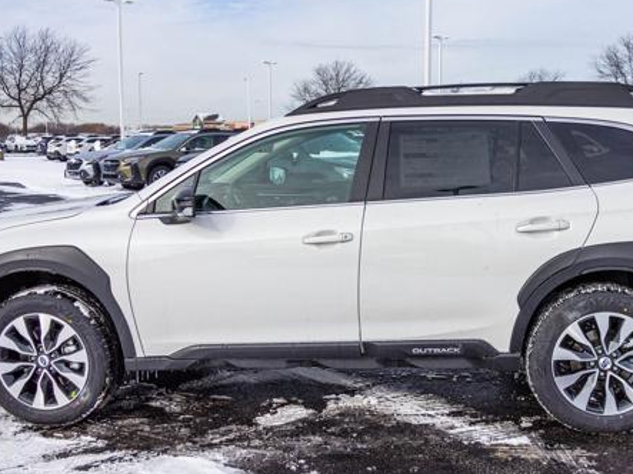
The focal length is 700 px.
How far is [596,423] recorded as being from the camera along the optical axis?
357cm

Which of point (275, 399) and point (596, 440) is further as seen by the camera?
point (275, 399)

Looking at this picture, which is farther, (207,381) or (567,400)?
(207,381)

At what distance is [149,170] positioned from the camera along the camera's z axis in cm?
1712

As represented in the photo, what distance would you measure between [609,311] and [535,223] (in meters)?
0.59

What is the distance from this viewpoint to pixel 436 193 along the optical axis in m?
3.65

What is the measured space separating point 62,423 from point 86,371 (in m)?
0.31

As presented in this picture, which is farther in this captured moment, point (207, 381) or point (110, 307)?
point (207, 381)

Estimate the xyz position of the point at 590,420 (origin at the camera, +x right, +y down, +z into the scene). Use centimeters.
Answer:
(142, 95, 357)

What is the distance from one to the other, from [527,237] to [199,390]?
2.26 meters

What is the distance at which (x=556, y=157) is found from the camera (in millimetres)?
3631

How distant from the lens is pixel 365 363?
148 inches

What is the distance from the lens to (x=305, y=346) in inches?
147

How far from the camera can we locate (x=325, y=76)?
58.7 metres

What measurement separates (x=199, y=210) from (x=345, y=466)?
1512 millimetres

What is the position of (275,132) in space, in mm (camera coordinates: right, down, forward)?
(-231, -590, 3949)

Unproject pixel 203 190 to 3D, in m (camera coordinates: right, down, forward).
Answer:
(-0.61, -0.26, 3.88)

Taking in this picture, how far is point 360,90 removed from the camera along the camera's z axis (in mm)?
4092

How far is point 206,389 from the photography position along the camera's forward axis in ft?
14.8

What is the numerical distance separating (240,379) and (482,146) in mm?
2196

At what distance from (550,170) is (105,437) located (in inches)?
108
